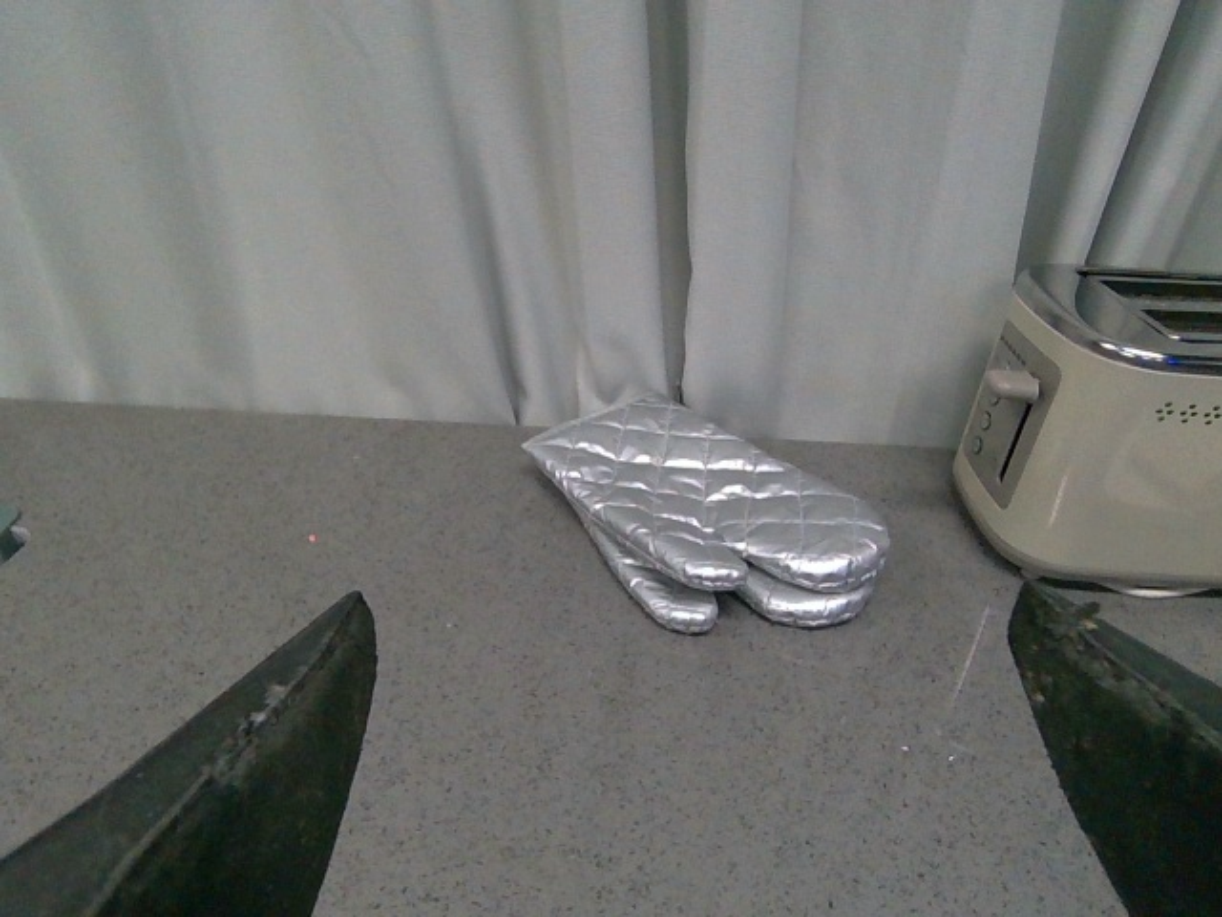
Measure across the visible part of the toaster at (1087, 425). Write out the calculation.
Actual size ≈ 21.7 cm
Opposite edges: (1087, 270), (1087, 579)
Size in pixels = 579 - 270 = 309 px
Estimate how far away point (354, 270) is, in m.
0.64
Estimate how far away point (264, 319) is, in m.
0.68
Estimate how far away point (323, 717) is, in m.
0.08
